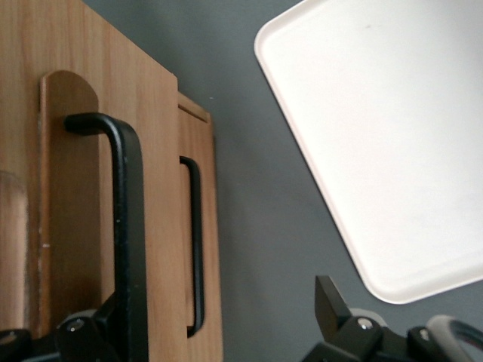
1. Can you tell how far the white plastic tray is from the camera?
0.352 m.
